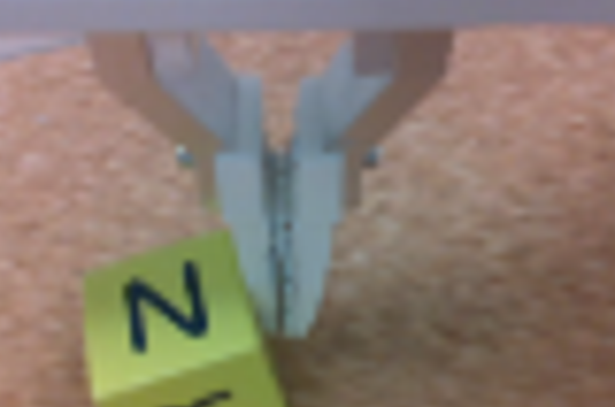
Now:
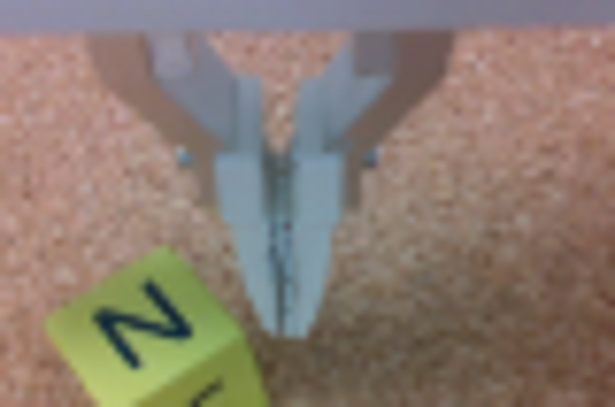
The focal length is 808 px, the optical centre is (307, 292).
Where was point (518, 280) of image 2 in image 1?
[352, 319]
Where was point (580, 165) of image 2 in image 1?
[416, 197]
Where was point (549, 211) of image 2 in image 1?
[384, 245]
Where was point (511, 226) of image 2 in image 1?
[345, 264]
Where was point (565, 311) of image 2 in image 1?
[398, 347]
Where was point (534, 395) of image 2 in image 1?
out of view
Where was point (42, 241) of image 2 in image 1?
out of view
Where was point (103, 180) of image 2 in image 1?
out of view
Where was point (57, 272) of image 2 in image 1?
out of view
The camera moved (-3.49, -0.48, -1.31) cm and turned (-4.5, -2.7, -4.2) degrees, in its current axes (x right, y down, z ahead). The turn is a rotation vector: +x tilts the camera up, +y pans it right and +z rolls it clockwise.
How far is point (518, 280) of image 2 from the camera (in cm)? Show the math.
Same point in image 1: (352, 319)
Lens distortion: small
Corrected for the turn = (352, 319) rotated by (4.5, 2.7, 4.2) degrees = (391, 260)
Parallax in x = 391 - 518 = -127 px
Pixels from centre = 391 - 307 = 84 px
Depth = (focal length * move right - pixels from centre * move ahead) / parallax = (808 * (-3.49) - 84 * (-1.31)) / (-127) = (-2819.92 - (-110.04)) / (-127) = -2709.88 / (-127) = 21.3 cm
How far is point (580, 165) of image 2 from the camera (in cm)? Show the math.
Same point in image 1: (416, 197)
Lens distortion: small
Corrected for the turn = (416, 197) rotated by (4.5, 2.7, 4.2) degrees = (466, 141)
Parallax in x = 466 - 580 = -114 px
Pixels from centre = 466 - 307 = 159 px
Depth = (focal length * move right - pixels from centre * move ahead) / parallax = (808 * (-3.49) - 159 * (-1.31)) / (-114) = (-2819.92 - (-208.29)) / (-114) = -2611.63 / (-114) = 22.9 cm
